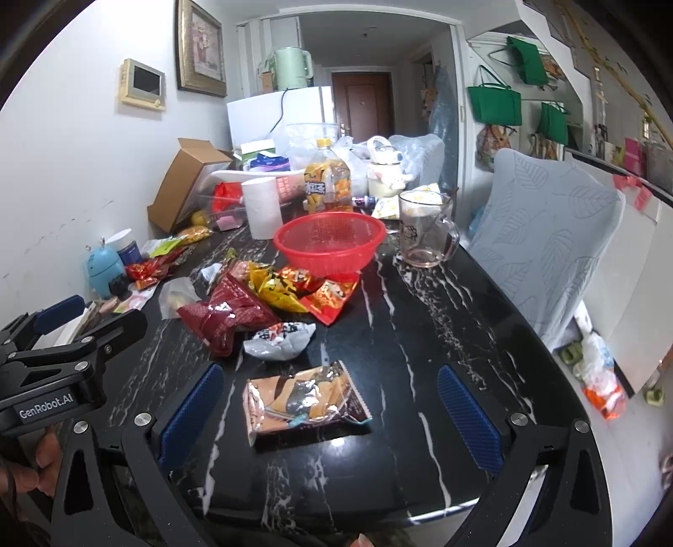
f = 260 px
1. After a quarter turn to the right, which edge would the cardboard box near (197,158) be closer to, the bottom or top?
top
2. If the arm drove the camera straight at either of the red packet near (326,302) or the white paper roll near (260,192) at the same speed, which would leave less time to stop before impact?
the red packet
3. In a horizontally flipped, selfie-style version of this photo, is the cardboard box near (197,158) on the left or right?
right
